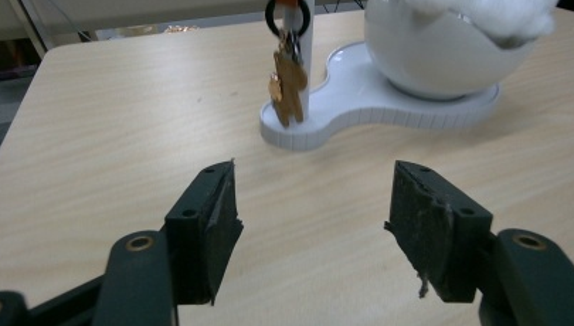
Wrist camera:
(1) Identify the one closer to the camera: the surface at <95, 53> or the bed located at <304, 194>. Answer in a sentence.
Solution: I can't see the bed here.
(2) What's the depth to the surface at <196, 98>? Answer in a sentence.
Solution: Its depth is about 291 millimetres.
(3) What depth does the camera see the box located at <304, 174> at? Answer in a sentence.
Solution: I don't see any box in this image.
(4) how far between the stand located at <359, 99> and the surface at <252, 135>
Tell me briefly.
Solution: Looks like 97 millimetres.
